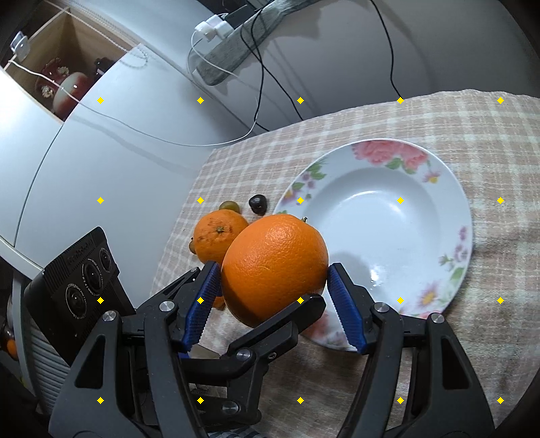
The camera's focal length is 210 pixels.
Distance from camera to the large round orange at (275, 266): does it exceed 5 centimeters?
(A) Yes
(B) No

(A)

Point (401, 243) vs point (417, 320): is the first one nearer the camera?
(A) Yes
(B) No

(B)

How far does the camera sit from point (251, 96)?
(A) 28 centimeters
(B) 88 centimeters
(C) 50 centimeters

(C)

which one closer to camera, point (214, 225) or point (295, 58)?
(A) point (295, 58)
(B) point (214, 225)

(B)

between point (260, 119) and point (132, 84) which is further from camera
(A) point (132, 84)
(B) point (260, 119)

(B)

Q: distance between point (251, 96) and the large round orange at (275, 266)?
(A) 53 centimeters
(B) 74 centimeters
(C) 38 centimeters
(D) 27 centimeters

(A)

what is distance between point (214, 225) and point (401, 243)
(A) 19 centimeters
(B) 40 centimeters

(A)

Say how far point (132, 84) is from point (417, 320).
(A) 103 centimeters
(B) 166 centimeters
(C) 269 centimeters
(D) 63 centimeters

(D)

